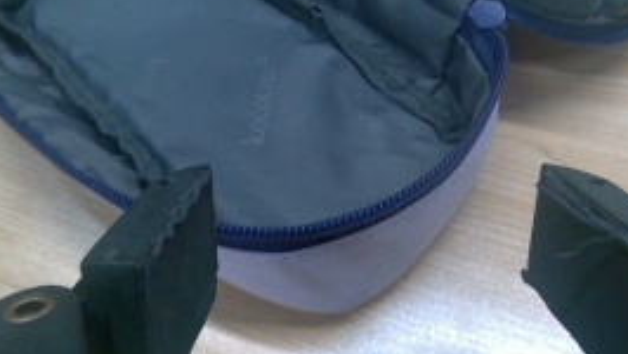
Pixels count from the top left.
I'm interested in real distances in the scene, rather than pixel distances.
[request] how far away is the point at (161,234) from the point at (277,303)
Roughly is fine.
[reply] approximately 79 millimeters
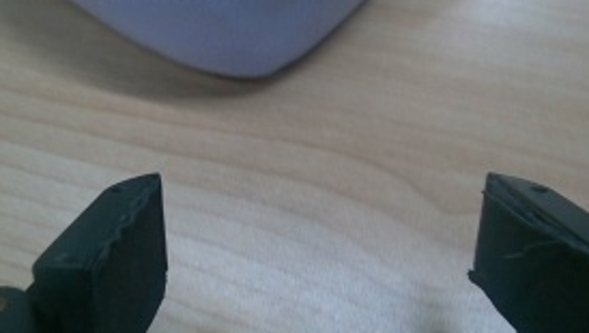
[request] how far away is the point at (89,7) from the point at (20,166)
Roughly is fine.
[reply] approximately 60 millimeters
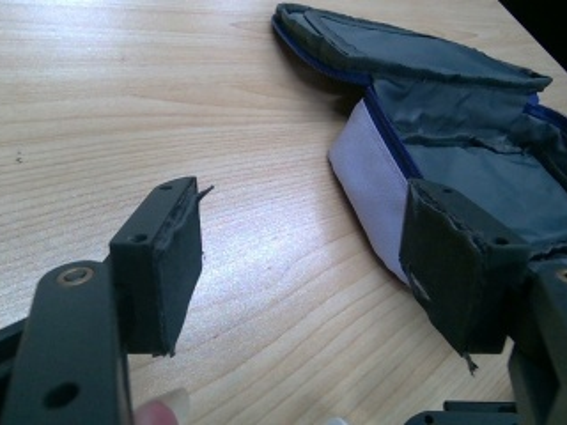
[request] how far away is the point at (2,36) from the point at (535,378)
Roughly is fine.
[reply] approximately 233 millimeters
